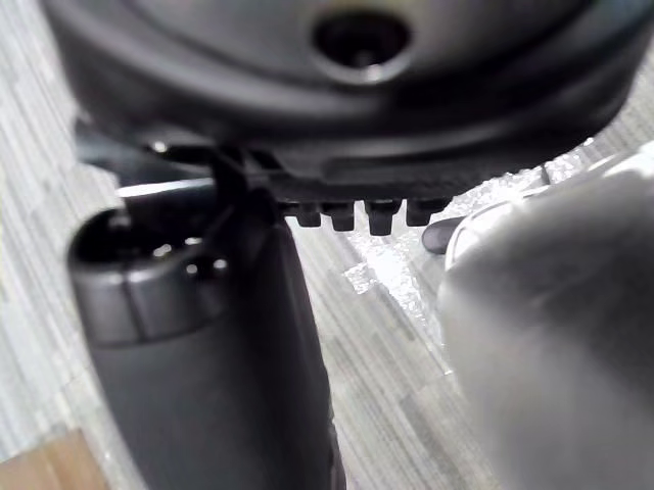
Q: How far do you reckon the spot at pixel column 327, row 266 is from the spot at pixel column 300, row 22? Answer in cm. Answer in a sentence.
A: The vector from the spot at pixel column 327, row 266 to the spot at pixel column 300, row 22 has a length of 57.4 cm.
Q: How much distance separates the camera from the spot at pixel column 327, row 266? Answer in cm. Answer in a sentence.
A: The estimated depth of the spot at pixel column 327, row 266 from the camera is 61.2 cm.
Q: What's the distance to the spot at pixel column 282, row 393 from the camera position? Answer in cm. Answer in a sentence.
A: Measured from the camera, the spot at pixel column 282, row 393 is 6.0 cm away.
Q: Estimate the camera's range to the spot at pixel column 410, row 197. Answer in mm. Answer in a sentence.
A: The spot at pixel column 410, row 197 appears at a camera distance of 77 mm.
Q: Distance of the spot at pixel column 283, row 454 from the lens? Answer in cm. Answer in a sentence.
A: The range from the camera to the spot at pixel column 283, row 454 is 6.3 cm.
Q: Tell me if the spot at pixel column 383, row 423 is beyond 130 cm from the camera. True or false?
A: false
